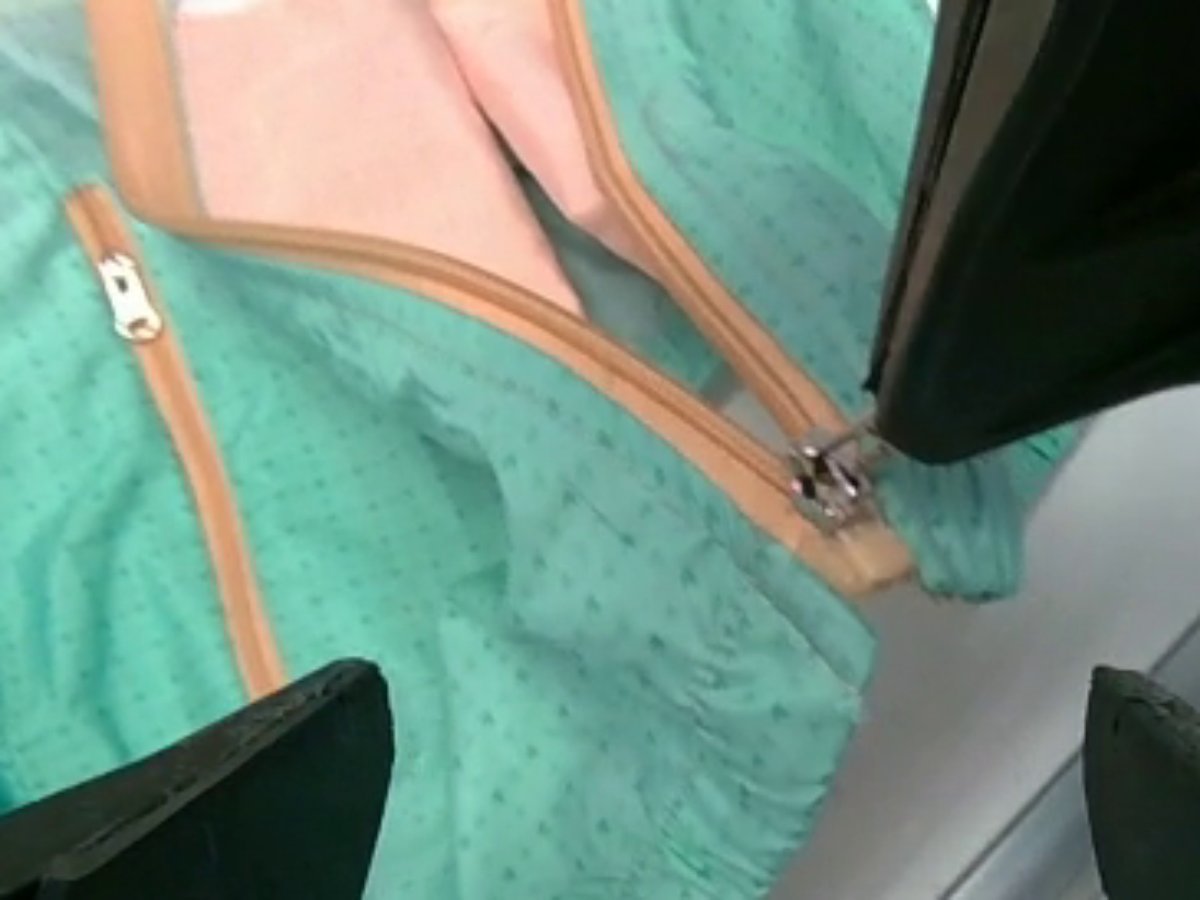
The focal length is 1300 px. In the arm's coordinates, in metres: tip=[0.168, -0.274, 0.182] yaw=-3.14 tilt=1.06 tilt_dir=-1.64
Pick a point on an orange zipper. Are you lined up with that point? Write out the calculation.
Orange zipper: pixel (139, 303)
Where the gripper would land, going straight down: (724, 702)
Gap right in the image ≈ -0.134 m
Gap up in the image ≈ 0.103 m
Image right, in the arm's axes = (cos(yaw), sin(yaw)) = (cos(-3.14), sin(-3.14)) = (-1.000, -0.002)
Image up, in the arm's axes = (-sin(yaw), cos(yaw)) = (0.002, -1.000)
Move = gap right * image right + gap up * image up = -0.134 * (-1.000, -0.002) + 0.103 * (0.002, -1.000) = (0.134, -0.103) m
Goal = tip + move = (0.168, -0.274) + (0.134, -0.103) = (0.302, -0.377) m
Distance to move = sqrt(0.134^2 + (-0.103)^2) = 0.169 m
Lined up (within 0.02 m)? 0.169 >= 0.02, so no
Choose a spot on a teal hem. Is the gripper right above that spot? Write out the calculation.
Teal hem: pixel (573, 835)
Where the gripper would land, going straight down: (724, 702)
Gap right in the image ≈ -0.020 m
Gap up in the image ≈ -0.019 m
Image right, in the arm's axes = (cos(yaw), sin(yaw)) = (cos(-3.14), sin(-3.14)) = (-1.000, -0.002)
Image up, in the arm's axes = (-sin(yaw), cos(yaw)) = (0.002, -1.000)
Move = gap right * image right + gap up * image up = -0.020 * (-1.000, -0.002) + (-0.019) * (0.002, -1.000) = (0.020, 0.019) m
Goal = tip + move = (0.168, -0.274) + (0.020, 0.019) = (0.188, -0.255) m
Distance to move = sqrt(0.020^2 + 0.019^2) = 0.028 m
Lined up (within 0.02 m)? 0.028 >= 0.02, so no
